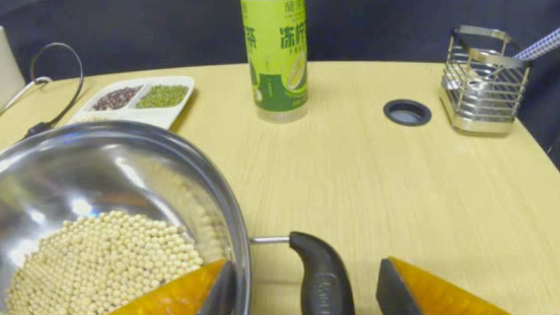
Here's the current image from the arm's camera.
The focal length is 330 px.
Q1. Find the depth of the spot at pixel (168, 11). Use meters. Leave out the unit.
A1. 0.532

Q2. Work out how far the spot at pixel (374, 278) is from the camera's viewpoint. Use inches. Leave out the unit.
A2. 7.9

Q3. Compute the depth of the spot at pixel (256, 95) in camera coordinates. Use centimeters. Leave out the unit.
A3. 34.7

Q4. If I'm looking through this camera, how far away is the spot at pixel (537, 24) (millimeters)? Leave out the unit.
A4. 446

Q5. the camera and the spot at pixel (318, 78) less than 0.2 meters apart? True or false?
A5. False

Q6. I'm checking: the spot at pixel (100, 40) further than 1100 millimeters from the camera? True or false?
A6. False

